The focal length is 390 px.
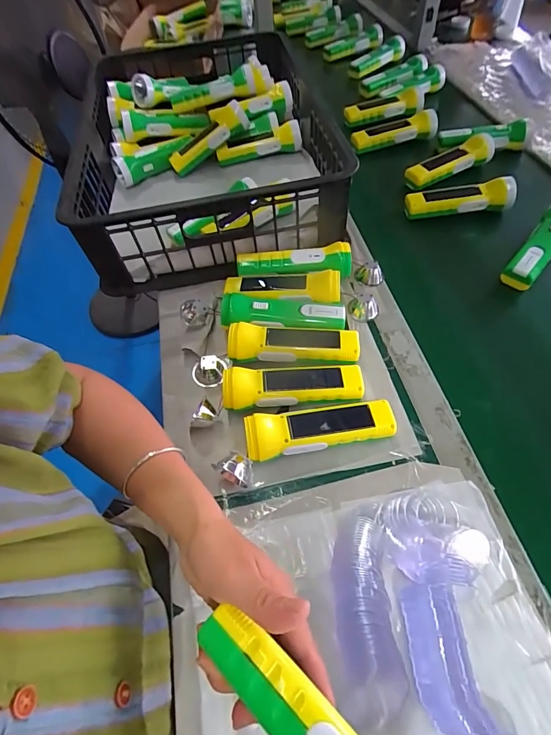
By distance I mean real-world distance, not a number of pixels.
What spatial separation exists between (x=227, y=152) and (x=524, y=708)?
870mm

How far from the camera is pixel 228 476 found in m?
0.423

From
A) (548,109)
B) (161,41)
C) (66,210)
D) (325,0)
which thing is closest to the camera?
(66,210)

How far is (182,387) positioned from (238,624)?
314 millimetres

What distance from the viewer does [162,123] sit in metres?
0.757

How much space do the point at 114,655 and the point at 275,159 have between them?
813 mm

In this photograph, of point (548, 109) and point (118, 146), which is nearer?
point (118, 146)

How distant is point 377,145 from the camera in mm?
825

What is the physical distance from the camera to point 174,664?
342 millimetres

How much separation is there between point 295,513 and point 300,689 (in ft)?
0.645

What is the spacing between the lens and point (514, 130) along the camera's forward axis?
790 mm

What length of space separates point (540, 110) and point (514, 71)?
238 millimetres

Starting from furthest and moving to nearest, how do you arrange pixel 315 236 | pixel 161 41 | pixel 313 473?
pixel 161 41 > pixel 315 236 > pixel 313 473

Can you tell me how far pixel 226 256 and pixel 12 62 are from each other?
75.7 cm

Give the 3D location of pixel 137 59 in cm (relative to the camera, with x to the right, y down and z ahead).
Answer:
(-29.2, -65.4, 82.0)

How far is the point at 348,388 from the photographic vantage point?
450 millimetres

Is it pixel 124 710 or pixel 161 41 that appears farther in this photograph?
pixel 161 41

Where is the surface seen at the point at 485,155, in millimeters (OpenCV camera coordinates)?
(409, -413, 755)

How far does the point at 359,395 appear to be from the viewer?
1.474 feet

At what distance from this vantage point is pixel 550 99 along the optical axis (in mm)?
927

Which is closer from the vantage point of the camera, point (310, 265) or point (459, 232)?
point (310, 265)

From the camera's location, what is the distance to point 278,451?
16.14 inches

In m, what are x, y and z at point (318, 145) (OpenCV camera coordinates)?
(0.073, -0.379, 0.659)
